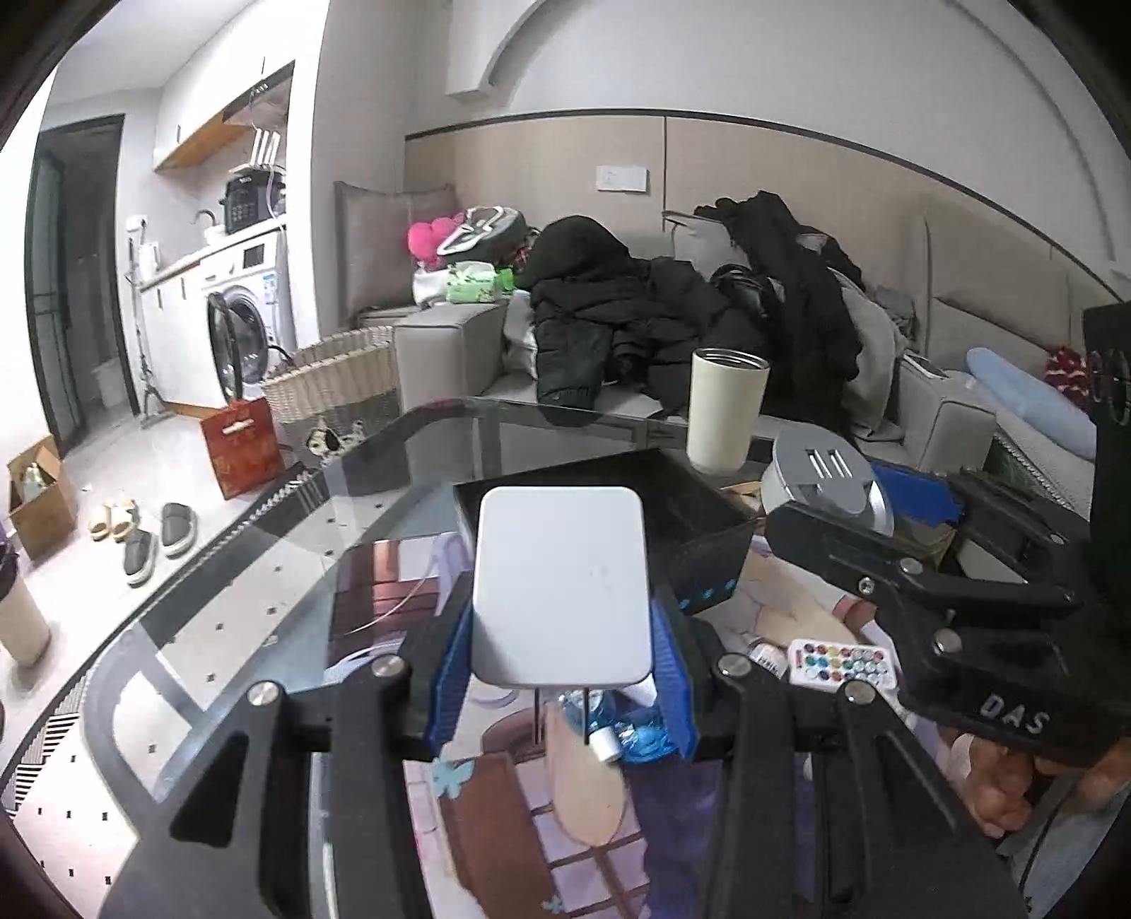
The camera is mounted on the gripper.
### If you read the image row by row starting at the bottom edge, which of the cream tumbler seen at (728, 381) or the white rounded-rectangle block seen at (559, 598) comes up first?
The white rounded-rectangle block.

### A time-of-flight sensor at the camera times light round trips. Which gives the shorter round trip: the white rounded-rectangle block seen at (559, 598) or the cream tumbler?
The white rounded-rectangle block.

